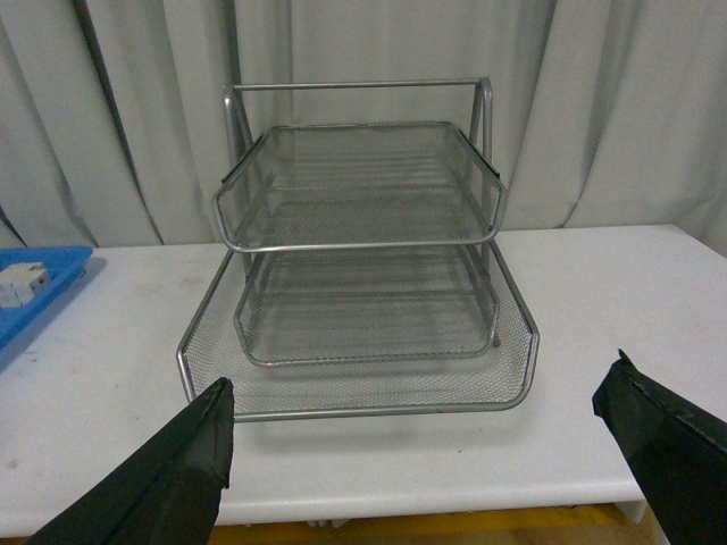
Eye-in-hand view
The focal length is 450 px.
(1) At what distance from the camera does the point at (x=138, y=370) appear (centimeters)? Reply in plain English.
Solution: 50.3 cm.
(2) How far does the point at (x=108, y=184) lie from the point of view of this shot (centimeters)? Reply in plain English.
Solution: Roughly 69.5 cm.
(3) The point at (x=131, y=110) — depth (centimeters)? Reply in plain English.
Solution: That's 63.2 cm.
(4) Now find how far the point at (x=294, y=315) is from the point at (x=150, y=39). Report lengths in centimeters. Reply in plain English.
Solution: Close to 41.1 cm.
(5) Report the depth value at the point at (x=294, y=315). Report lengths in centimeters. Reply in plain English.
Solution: I'd say 57.9 cm.
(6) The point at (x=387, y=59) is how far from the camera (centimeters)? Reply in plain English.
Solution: Roughly 61.6 cm from the viewpoint.
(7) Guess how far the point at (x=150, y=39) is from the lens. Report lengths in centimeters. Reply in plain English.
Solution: 59.1 cm from the camera.
